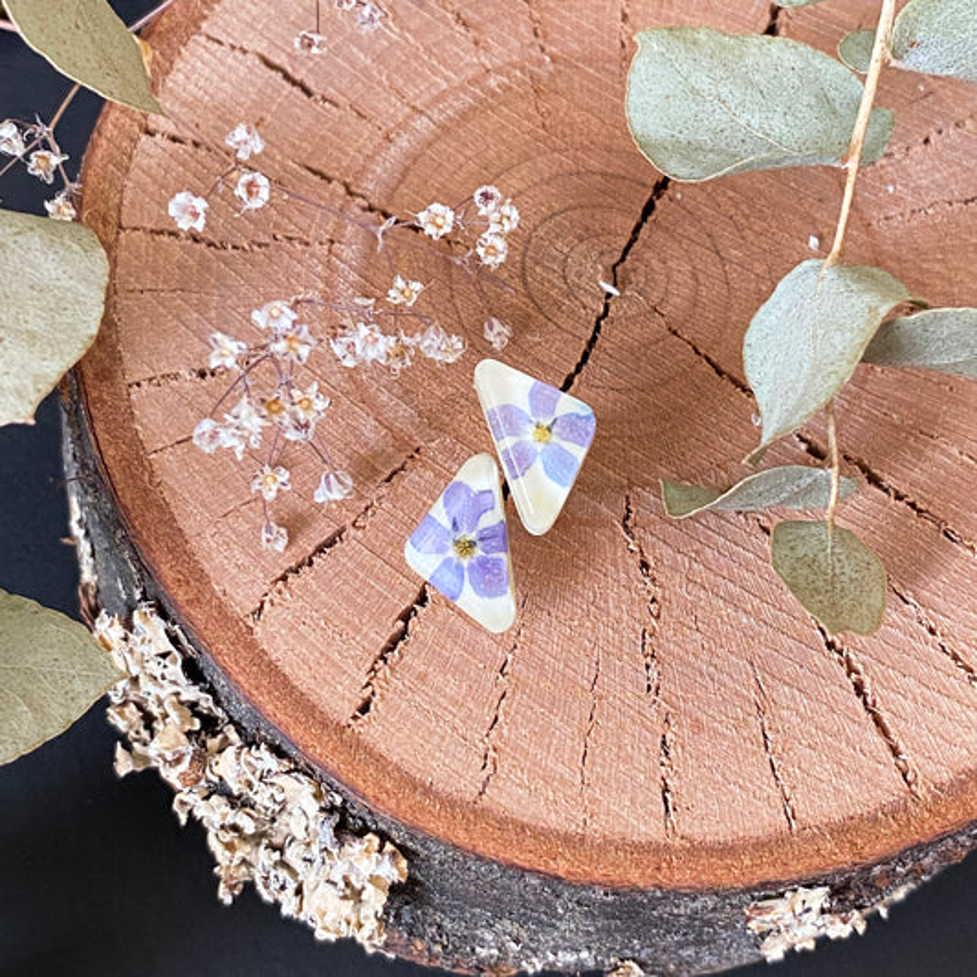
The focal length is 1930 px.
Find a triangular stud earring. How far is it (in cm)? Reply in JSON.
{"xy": [468, 545], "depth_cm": 16.5}
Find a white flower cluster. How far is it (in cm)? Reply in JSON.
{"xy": [244, 182], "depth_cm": 17.0}
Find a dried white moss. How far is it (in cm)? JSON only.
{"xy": [246, 796], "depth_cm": 18.5}
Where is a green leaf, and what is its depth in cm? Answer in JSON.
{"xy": [741, 103], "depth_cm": 15.6}
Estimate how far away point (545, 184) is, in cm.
18.2
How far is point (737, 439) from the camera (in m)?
0.174
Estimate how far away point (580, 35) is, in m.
0.186
